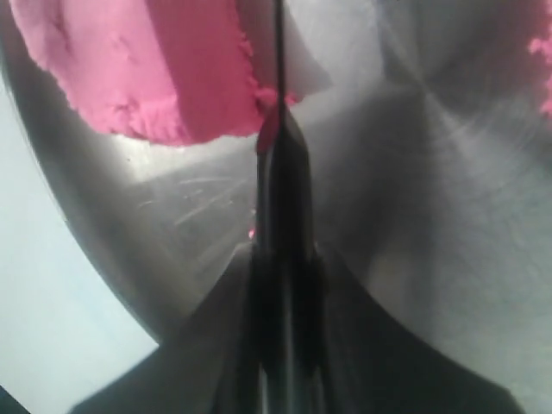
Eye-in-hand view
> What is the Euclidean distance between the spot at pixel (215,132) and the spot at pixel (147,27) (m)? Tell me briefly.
About 0.027 m, straight-line.
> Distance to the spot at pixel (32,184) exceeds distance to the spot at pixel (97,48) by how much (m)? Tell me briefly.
Around 0.090 m deeper.
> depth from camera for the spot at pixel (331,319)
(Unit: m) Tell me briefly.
Depth: 0.090 m.
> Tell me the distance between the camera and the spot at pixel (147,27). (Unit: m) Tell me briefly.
That's 0.089 m.
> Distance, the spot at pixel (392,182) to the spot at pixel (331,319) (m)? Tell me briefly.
Looks like 0.041 m.
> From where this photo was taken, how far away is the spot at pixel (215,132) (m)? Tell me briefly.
I'd say 0.101 m.
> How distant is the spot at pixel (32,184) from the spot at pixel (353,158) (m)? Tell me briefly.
Approximately 0.147 m.
